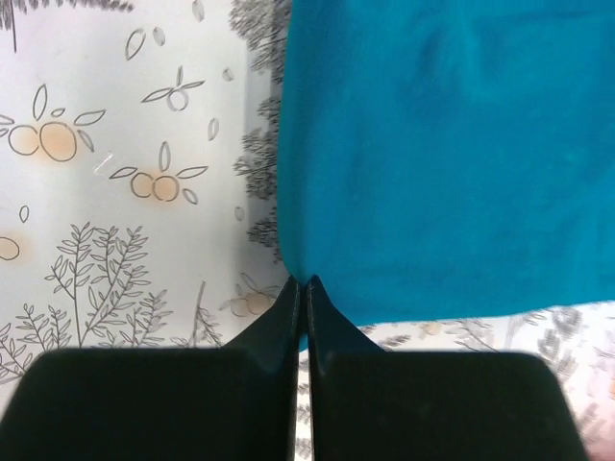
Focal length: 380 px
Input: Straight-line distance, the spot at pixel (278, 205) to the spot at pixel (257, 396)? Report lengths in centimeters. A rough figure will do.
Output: That's roughly 11 centimeters.
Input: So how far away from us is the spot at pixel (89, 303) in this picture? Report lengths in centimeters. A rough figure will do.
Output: Around 14 centimeters.
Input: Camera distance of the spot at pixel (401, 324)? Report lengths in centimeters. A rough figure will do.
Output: I'd estimate 19 centimeters.
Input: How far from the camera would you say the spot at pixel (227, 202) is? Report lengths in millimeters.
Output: 145 millimeters from the camera.
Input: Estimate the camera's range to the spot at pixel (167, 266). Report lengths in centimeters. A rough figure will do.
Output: 15 centimeters from the camera.
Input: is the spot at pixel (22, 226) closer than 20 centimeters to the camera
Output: Yep
